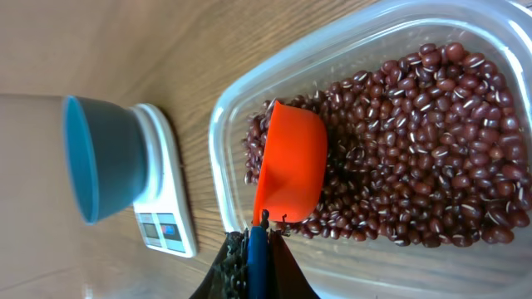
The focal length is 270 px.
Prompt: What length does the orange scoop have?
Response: 5.3 cm, roughly.

